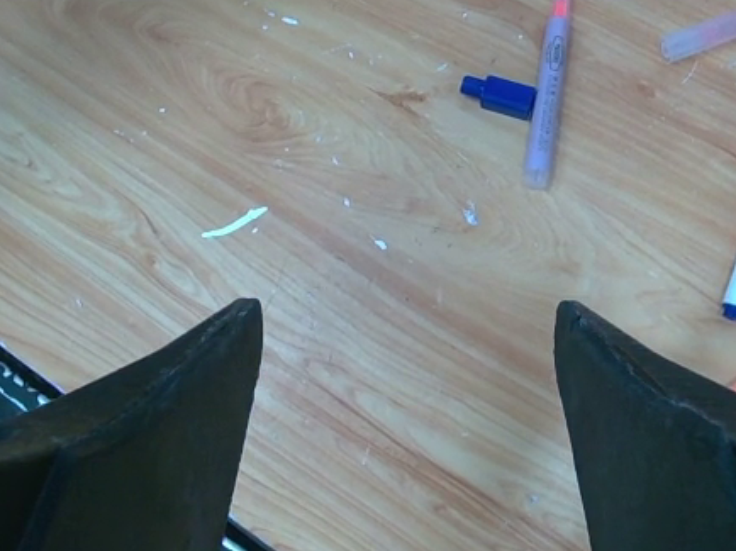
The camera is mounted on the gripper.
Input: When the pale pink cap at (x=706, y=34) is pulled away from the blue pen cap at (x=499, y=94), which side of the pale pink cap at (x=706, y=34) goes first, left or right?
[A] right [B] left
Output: A
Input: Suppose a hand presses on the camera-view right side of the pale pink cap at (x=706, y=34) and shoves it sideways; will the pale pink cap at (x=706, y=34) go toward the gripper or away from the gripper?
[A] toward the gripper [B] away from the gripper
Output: A
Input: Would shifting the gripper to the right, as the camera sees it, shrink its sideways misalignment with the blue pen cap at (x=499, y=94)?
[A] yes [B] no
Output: A
